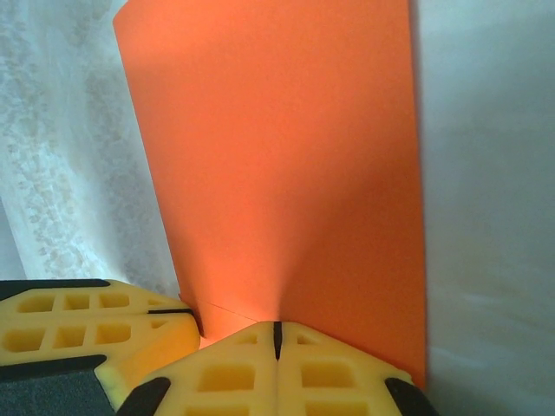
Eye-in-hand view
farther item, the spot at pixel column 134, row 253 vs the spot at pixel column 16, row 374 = the spot at pixel column 134, row 253
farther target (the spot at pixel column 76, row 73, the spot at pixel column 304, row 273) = the spot at pixel column 76, row 73
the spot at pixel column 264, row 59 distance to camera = 73 mm
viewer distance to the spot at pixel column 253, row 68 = 76 mm
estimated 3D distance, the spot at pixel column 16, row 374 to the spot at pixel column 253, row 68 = 97 mm
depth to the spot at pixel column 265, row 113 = 77 mm
